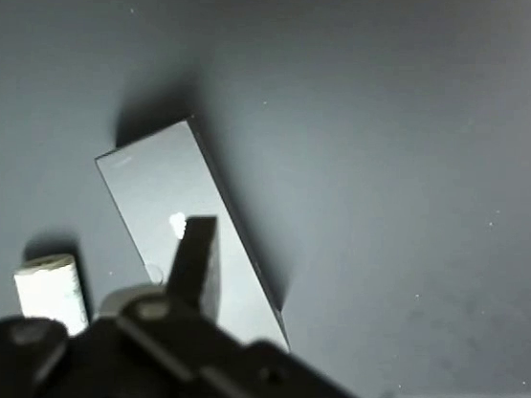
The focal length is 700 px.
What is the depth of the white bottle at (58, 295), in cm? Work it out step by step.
Actual size ≈ 5.0 cm
Opposite edges: (20, 304), (81, 290)
Size in pixels = √((81 − 20)² + (304 − 290)²) = 63 px
Depth = focal length × actual size / size in pixels = 700 × 5.0 / 63 = 55.6 cm
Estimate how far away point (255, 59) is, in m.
0.625
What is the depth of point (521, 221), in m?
0.659
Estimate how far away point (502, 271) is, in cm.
66.5
